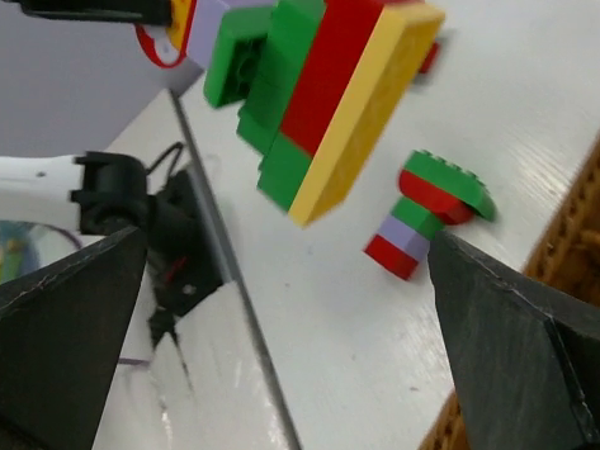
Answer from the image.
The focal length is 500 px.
1. If the image is revealed gradually from the bottom up, which of the yellow brick at (x=404, y=33) or the green brick at (x=286, y=164) appears last?
the yellow brick
2. To approach the green brick at (x=286, y=164) from the side away from the yellow brick at (x=404, y=33), do I come in from the right or left, in the camera view?
left
3. Switching this landscape shot to portrait by rotating it 90 degrees to the right, is the green brick at (x=286, y=164) below or above the yellow brick at (x=404, y=33)?
above
